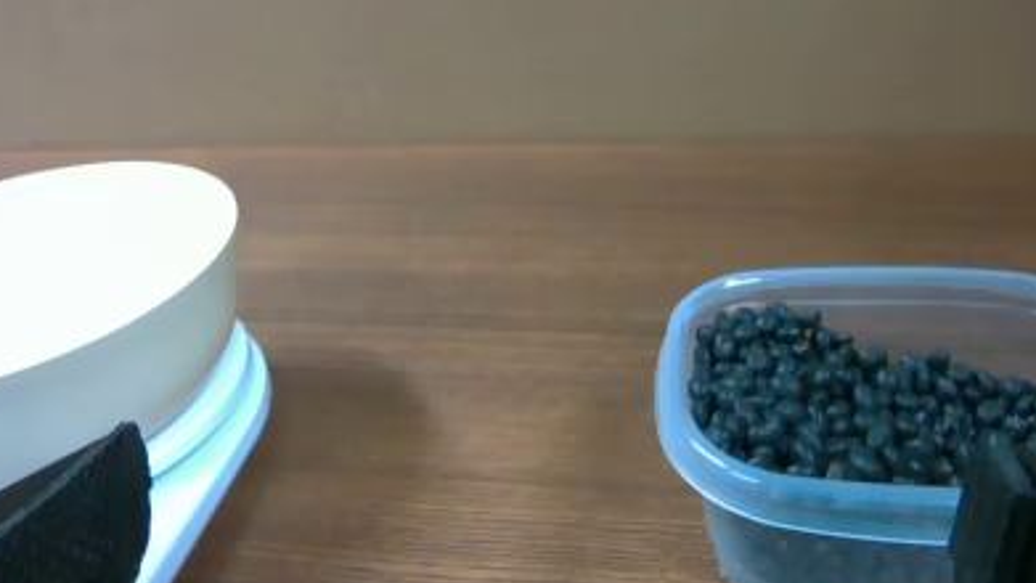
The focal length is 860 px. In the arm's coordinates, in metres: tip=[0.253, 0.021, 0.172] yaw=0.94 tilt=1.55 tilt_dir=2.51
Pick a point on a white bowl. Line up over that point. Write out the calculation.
White bowl: pixel (6, 324)
Where the gripper would land: below the image
Error right in the image: about -0.262 m
Error up in the image: about 0.242 m
Image right, in the arm's axes = (cos(yaw), sin(yaw)) = (cos(0.94), sin(0.94)) = (0.590, 0.808)
Image up, in the arm's axes = (-sin(yaw), cos(yaw)) = (-0.808, 0.590)
Move = error right * image right + error up * image up = -0.262 * (0.590, 0.808) + 0.242 * (-0.808, 0.590) = (-0.350, -0.069) m
Target = tip + move = (0.253, 0.021) + (-0.350, -0.069) = (-0.097, -0.048) m
Length of the move = sqrt((-0.350)^2 + (-0.069)^2) = 0.357 m
Lined up to begin with (within 0.02 m)? 0.357 >= 0.02, so no
